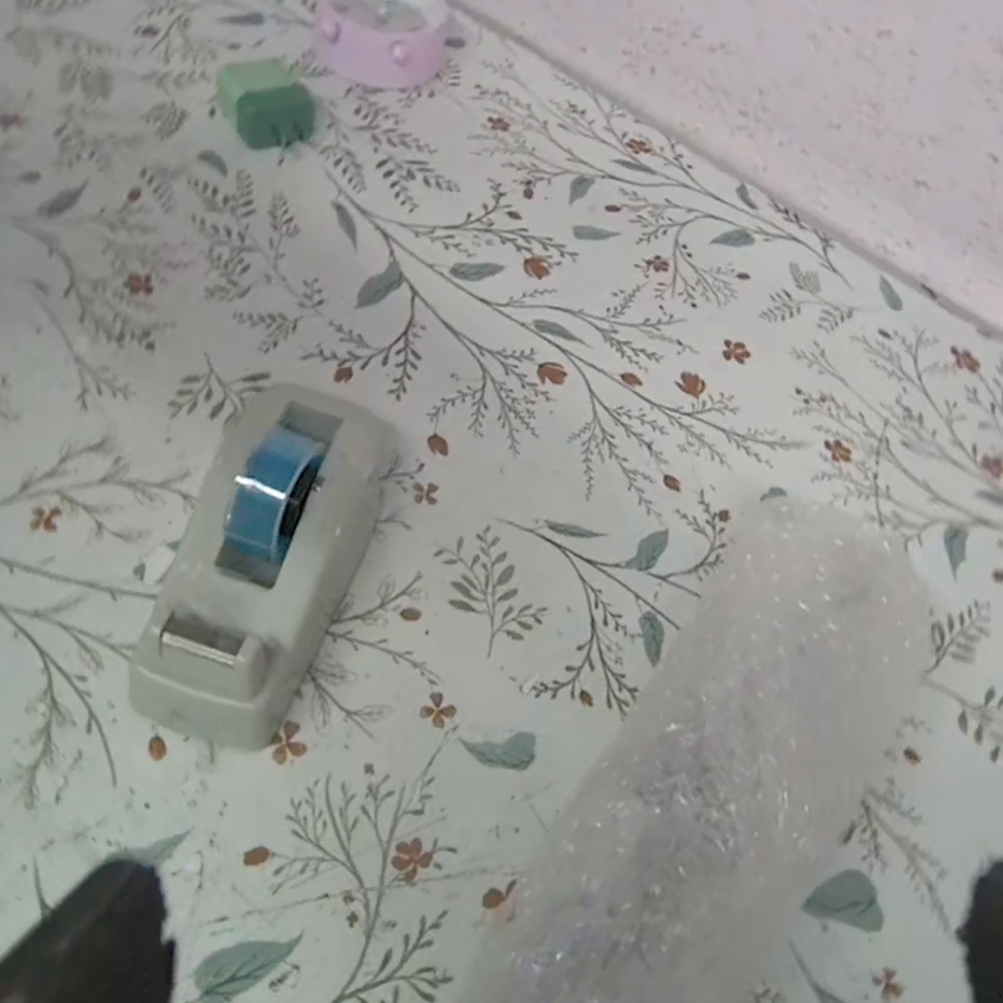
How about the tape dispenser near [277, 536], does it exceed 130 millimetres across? No.
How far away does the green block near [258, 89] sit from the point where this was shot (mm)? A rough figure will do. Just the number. 555
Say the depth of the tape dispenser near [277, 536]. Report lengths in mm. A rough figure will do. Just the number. 351
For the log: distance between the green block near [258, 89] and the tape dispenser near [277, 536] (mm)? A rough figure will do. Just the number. 294
